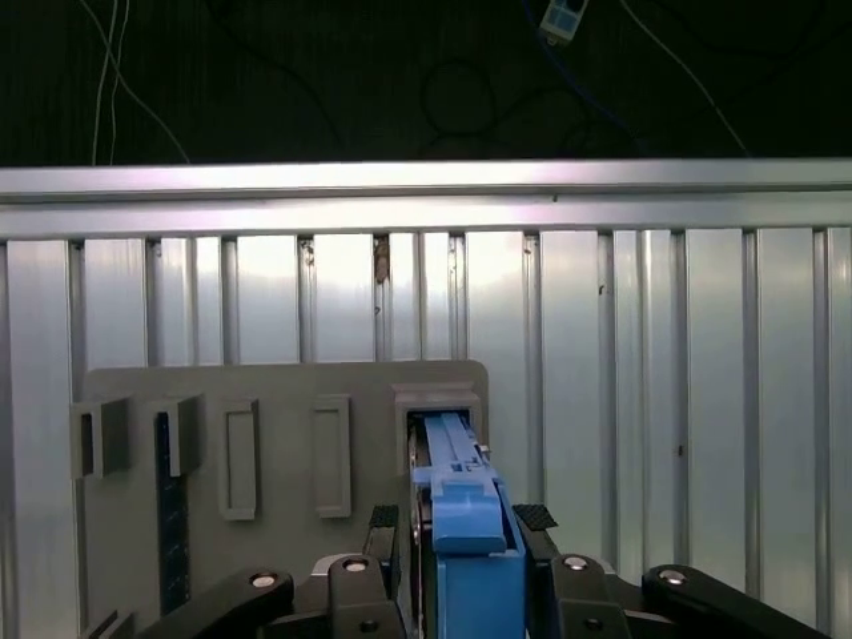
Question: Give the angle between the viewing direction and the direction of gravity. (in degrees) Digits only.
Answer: 2

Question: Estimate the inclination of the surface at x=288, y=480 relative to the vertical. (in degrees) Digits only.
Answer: 89

